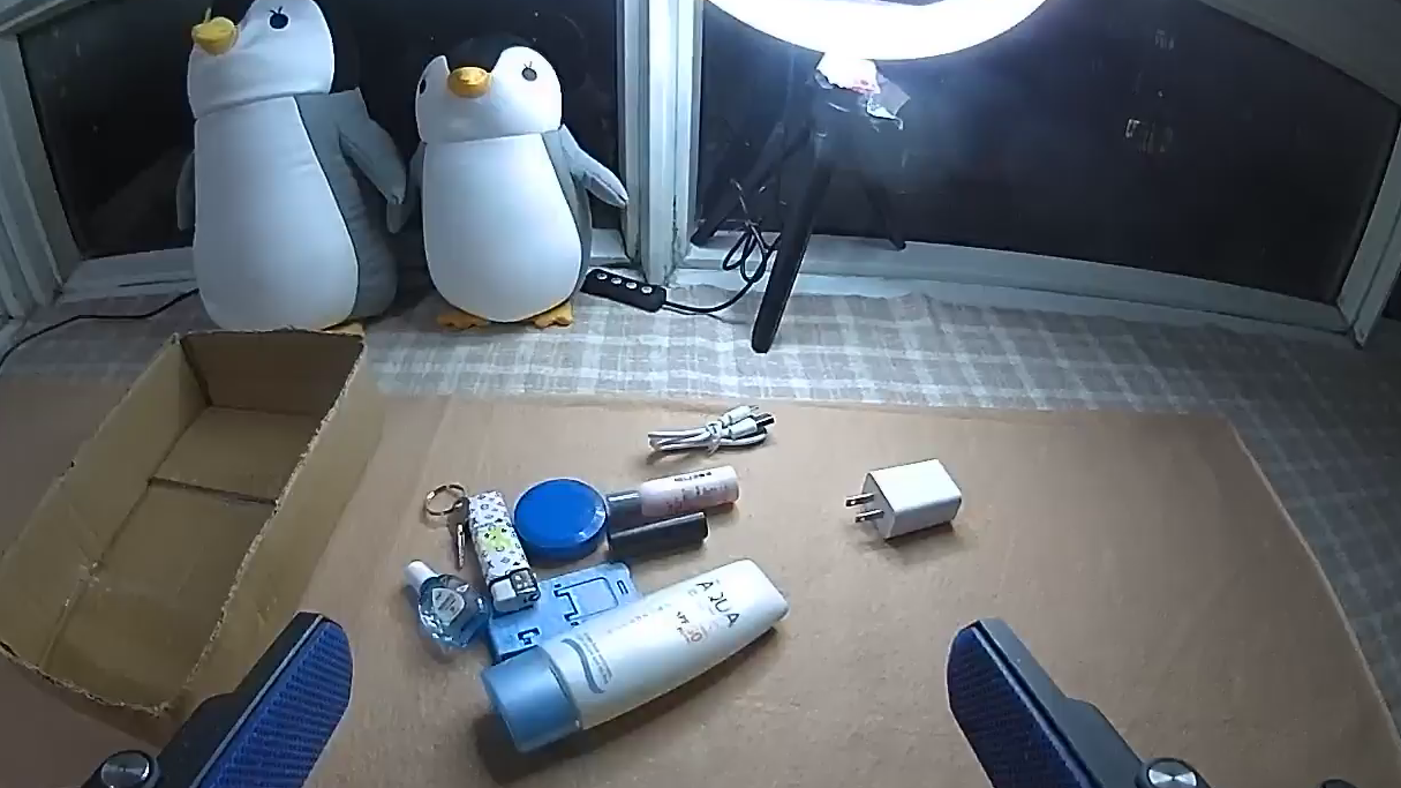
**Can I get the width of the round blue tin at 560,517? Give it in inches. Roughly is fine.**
2 inches.

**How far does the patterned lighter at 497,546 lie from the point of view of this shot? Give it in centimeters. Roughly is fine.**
35 centimeters.

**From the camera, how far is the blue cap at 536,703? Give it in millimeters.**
276 millimeters.

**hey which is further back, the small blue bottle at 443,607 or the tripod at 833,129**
The tripod.

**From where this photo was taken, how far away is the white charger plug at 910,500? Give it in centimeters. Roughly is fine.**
37 centimeters.

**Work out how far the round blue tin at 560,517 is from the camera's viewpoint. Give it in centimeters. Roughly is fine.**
37 centimeters.

